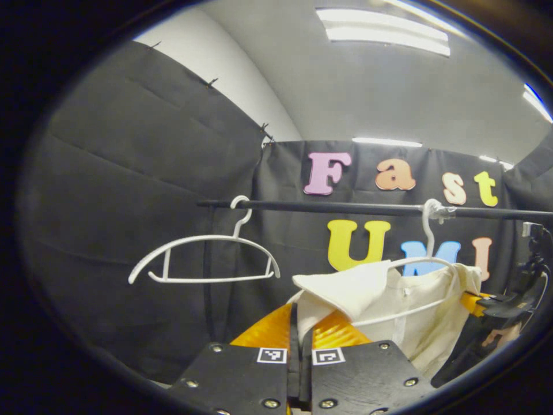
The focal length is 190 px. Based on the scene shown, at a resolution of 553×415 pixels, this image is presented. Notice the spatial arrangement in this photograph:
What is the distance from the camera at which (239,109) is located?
1.193 metres

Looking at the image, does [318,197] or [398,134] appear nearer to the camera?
[318,197]

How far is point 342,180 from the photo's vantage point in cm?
107.4

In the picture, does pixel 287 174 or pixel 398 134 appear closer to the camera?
pixel 287 174

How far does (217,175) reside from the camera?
1012 millimetres

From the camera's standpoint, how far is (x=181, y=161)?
78.9cm

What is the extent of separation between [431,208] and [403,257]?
0.738 m

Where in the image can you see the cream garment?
(352, 288)

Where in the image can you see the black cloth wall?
(121, 190)

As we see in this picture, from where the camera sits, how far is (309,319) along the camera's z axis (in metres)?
0.095

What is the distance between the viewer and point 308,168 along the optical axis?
3.949ft

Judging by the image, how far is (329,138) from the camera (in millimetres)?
2896

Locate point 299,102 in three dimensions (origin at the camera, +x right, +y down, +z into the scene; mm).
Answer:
(292, -1803, 2337)

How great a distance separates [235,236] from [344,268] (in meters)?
0.683

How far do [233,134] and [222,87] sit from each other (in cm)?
64.9

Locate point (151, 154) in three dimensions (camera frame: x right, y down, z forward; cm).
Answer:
(-55.2, -25.9, 63.2)

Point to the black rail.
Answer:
(381,208)

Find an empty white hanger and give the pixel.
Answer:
[205, 259]

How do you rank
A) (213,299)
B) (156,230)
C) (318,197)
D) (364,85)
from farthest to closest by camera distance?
(364,85) → (318,197) → (213,299) → (156,230)

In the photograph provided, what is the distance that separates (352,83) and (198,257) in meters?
2.610

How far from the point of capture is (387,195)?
914 mm
